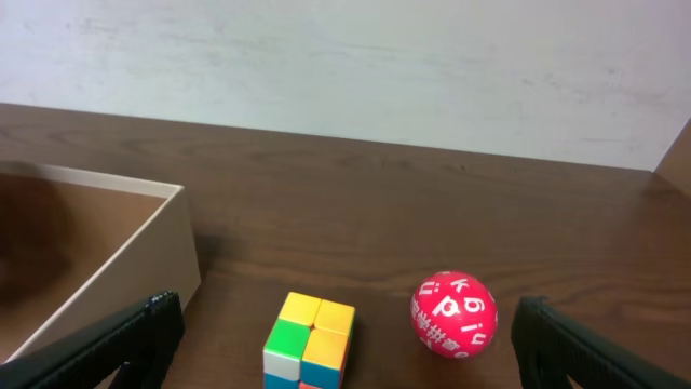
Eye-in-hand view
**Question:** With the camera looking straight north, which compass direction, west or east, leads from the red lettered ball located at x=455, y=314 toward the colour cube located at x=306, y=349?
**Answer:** West

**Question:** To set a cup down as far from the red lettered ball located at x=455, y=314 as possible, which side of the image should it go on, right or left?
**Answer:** Left

